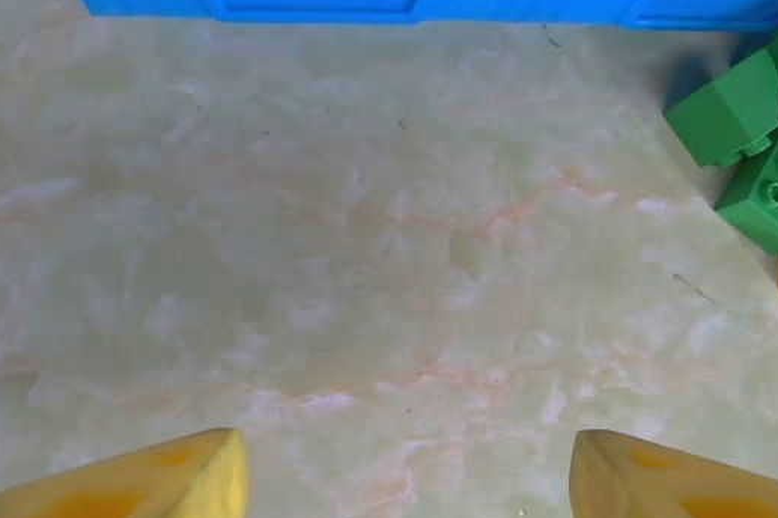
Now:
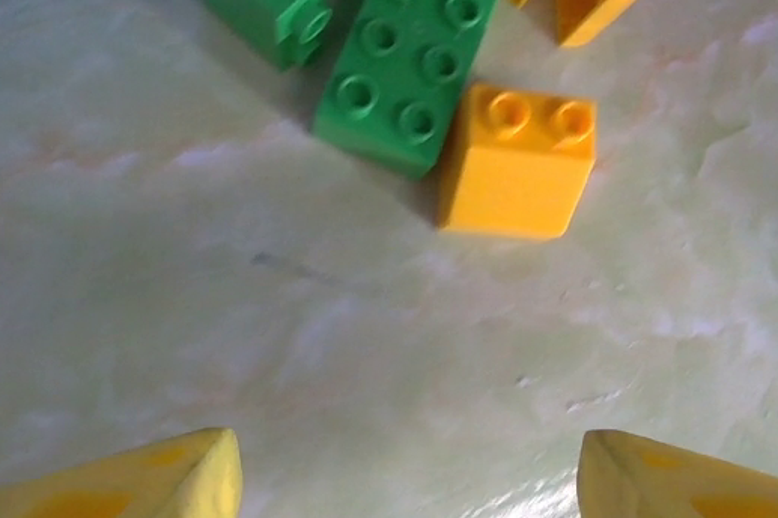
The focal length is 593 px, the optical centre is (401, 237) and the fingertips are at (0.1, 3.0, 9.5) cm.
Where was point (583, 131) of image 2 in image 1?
out of view
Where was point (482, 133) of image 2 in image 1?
out of view
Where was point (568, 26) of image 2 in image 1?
out of view
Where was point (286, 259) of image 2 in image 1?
[690, 282]
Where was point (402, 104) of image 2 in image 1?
out of view
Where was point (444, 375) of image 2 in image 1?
[773, 383]
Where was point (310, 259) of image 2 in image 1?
[703, 286]
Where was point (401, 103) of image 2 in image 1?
out of view
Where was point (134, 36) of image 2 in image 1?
[623, 124]
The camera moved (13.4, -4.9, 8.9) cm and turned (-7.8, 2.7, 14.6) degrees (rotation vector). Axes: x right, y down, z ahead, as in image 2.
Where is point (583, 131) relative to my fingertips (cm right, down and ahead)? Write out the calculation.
In image 1: out of view, so can't triangulate
Estimated depth: about 13.9 cm
Right of the camera = (x - centre x) * depth / focal length = (583 - 401) * 13.9 / 593 = 4.3 cm
Down from the camera = (y - centre y) * depth / focal length = (131 - 237) * 13.9 / 593 = -2.5 cm
Offset = (right, down, depth) - fingertips = (4.3, -2.5, 13.9) - (0.1, 3.0, 9.5) = (4.2, -5.5, 4.4) cm
Would the fingertips close on that exact spot? no
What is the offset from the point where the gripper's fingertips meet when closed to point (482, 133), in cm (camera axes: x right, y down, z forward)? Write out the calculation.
In image 1: out of view, so can't triangulate
Estimated depth: about 13.8 cm
Right of the camera = (x - centre x) * depth / focal length = (482 - 401) * 13.8 / 593 = 1.9 cm
Down from the camera = (y - centre y) * depth / focal length = (133 - 237) * 13.8 / 593 = -2.4 cm
Offset = (right, down, depth) - fingertips = (1.9, -2.4, 13.8) - (0.1, 3.0, 9.5) = (1.8, -5.4, 4.3) cm
Would the fingertips close on that exact spot? no
